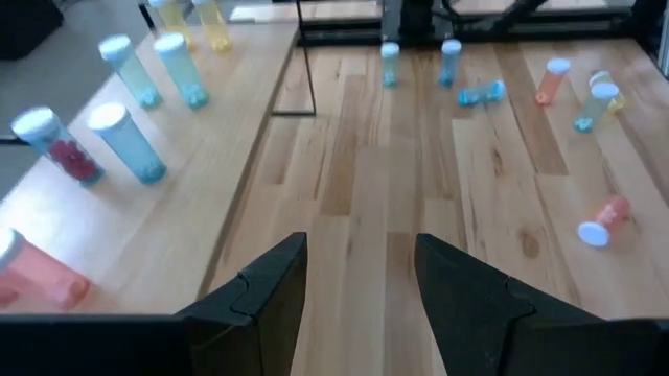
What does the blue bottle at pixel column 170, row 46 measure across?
That'd be about 2.3cm.
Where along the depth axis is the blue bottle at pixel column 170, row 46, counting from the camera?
Close to 28.0cm.
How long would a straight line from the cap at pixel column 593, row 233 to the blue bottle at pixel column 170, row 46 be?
It's about 43.9cm.
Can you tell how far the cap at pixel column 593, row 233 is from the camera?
About 34.4cm.
